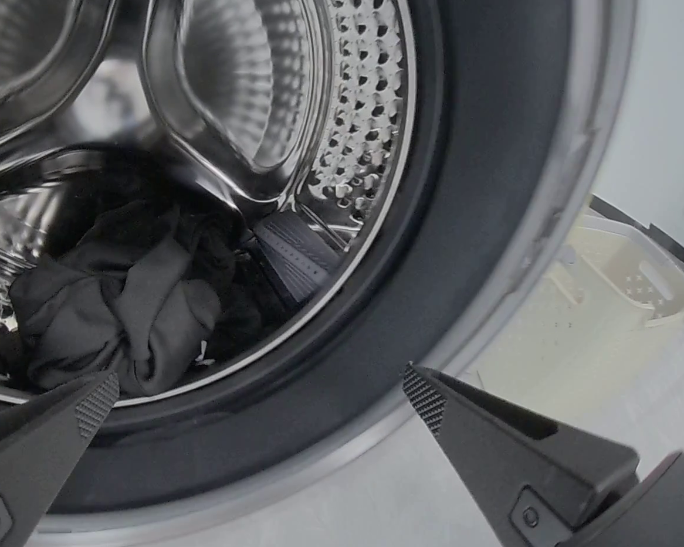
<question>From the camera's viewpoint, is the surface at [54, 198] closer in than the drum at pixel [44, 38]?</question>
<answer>No</answer>
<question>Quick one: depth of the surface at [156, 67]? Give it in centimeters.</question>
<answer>It's 19.1 cm away.</answer>
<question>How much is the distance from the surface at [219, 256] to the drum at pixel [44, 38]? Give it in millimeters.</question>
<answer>Close to 256 mm.</answer>
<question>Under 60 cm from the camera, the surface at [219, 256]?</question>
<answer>Yes</answer>
